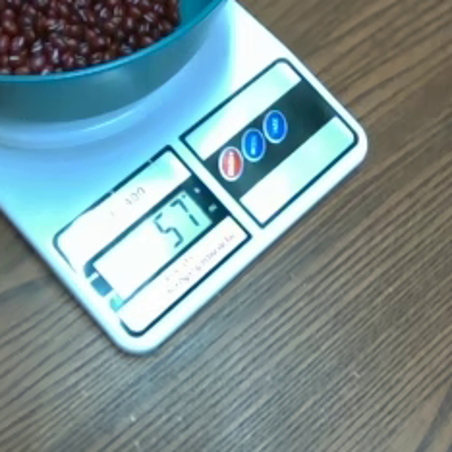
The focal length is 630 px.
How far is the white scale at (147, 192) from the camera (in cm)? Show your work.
Real size ≈ 14.9 cm
Edges: (13, 222), (251, 18)
Size in the image = √((251 - 13)² + (222 - 18)²) = 313 px
Distance = focal length · real size / size in the image = 630 · 14.9 / 313 = 30.0 cm
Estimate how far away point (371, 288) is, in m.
0.287
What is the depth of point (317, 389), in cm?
27.0
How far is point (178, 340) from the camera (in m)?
0.273
